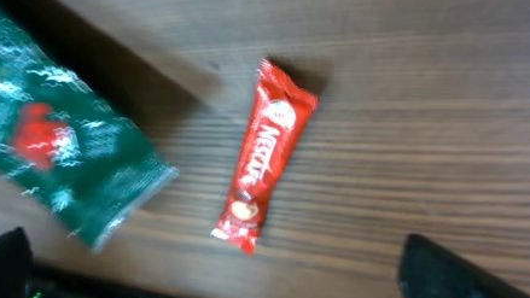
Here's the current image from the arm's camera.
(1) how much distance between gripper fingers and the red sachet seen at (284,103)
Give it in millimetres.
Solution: 118
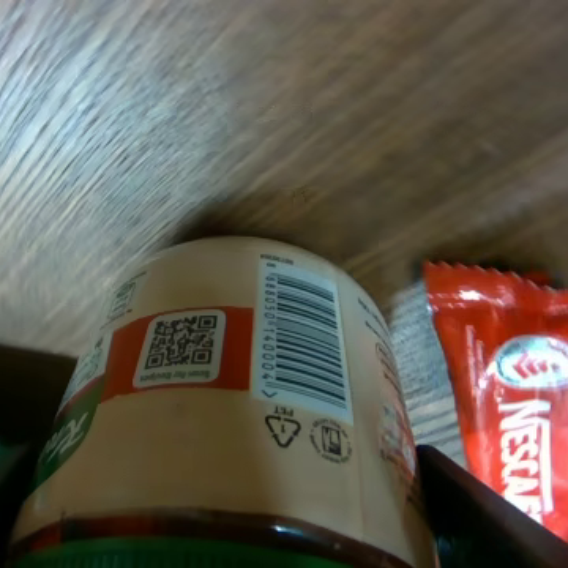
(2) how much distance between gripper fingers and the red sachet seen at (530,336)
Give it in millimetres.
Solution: 64
